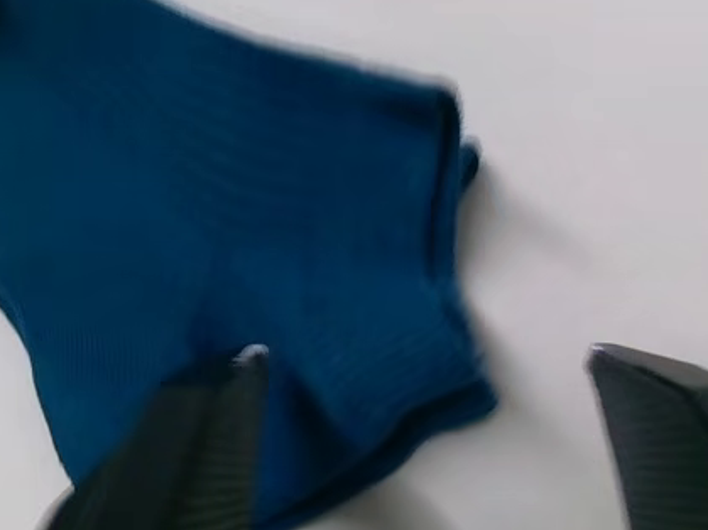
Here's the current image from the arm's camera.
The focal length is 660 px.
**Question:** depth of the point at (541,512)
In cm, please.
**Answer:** 10.1 cm

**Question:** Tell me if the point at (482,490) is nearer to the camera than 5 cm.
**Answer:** no

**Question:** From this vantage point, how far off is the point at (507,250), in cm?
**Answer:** 12.5 cm

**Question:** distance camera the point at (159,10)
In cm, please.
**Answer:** 16.7 cm

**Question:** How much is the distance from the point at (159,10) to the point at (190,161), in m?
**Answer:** 0.050 m

